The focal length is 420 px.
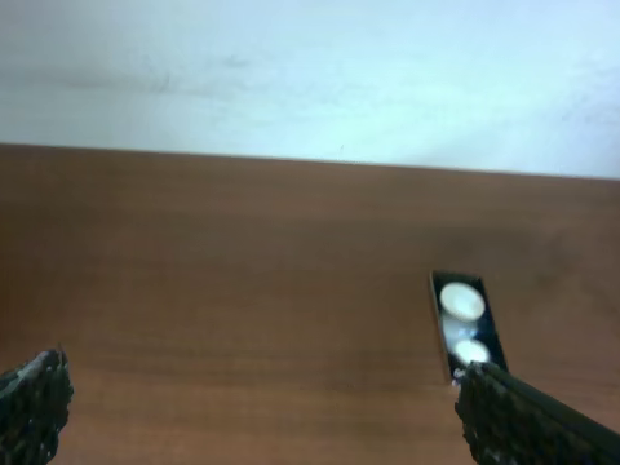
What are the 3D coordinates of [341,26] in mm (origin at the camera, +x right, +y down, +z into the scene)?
(43, -289, 594)

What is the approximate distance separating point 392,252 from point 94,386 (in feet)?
1.39

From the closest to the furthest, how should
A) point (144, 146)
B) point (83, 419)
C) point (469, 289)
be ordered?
point (83, 419), point (469, 289), point (144, 146)

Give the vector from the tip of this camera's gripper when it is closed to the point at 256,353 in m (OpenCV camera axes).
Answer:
(-0.054, 0.107, 0.391)

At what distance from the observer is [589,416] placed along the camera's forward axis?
0.49 metres

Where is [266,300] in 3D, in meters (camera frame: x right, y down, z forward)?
(-0.057, 0.088, 0.540)

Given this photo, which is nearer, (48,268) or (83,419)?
(83,419)

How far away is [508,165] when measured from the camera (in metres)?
0.79

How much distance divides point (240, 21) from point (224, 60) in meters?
0.06

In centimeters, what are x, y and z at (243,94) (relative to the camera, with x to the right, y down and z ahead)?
(-10.7, -21.9, 66.1)

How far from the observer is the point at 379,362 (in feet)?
1.64

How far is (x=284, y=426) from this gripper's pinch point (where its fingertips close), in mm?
379

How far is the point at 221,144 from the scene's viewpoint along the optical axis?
72.6cm

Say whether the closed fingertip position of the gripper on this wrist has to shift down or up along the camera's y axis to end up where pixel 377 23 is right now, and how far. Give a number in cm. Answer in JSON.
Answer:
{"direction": "up", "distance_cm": 32.5}

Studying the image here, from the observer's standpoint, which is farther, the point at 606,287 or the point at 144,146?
the point at 144,146

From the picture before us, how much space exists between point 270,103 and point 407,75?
21.5 cm

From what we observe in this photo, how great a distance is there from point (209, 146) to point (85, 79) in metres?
0.22

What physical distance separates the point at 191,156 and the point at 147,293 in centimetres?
29.3

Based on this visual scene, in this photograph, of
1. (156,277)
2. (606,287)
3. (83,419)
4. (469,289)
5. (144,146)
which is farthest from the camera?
(144,146)

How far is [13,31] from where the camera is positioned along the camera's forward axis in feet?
1.86

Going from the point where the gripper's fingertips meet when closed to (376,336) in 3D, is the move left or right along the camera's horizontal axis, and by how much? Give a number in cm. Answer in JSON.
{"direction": "right", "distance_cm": 9.0}

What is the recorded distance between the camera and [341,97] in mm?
673

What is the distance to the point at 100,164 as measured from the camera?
26.96 inches

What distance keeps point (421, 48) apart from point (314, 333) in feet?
1.42

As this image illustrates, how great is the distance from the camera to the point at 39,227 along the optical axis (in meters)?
0.58

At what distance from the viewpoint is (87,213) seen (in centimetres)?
60.7

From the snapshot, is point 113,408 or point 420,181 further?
point 420,181
